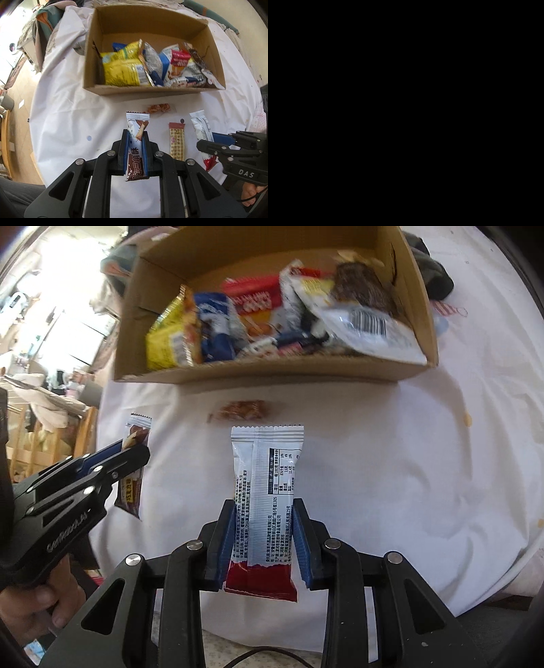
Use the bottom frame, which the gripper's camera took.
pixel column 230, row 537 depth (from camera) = 9.4 centimetres.
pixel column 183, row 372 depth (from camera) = 15.6 centimetres.
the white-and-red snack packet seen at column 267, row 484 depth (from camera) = 11.5 centimetres.
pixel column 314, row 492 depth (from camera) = 16.5 centimetres.
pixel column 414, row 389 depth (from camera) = 14.7 centimetres.
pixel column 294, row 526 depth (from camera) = 10.2 centimetres.
